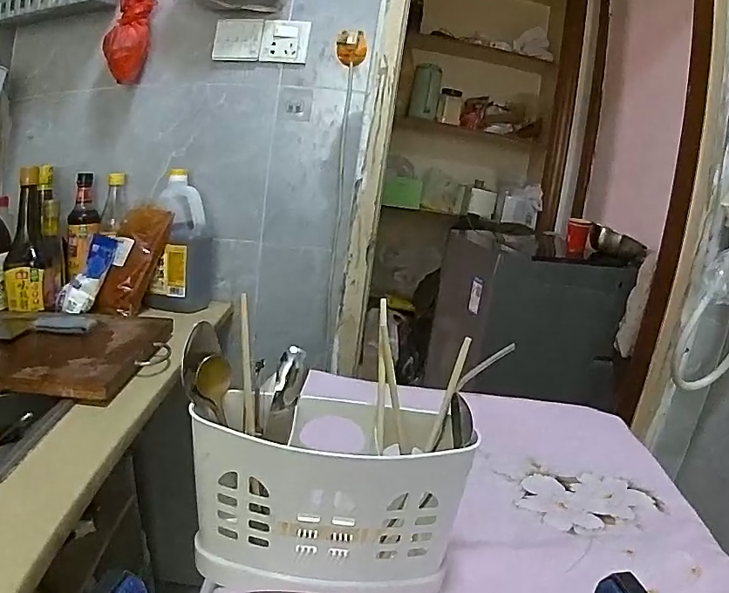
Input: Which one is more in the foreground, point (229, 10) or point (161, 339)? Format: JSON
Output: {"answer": "point (161, 339)"}
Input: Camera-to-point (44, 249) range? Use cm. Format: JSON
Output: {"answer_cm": 81.2}
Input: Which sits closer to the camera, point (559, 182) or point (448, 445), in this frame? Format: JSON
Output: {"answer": "point (448, 445)"}
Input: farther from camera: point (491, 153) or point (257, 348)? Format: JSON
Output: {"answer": "point (491, 153)"}
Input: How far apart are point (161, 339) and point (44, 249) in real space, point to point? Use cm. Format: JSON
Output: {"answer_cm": 31.4}
